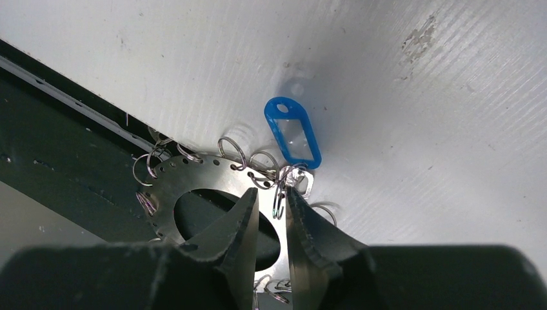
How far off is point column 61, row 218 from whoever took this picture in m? 0.278 metres.
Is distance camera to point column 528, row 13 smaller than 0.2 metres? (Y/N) Y.
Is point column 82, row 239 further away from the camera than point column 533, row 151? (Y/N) Y.
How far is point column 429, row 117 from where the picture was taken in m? 0.126 metres.
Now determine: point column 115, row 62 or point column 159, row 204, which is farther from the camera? Point column 159, row 204.
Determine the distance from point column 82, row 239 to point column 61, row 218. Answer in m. 0.031 metres.
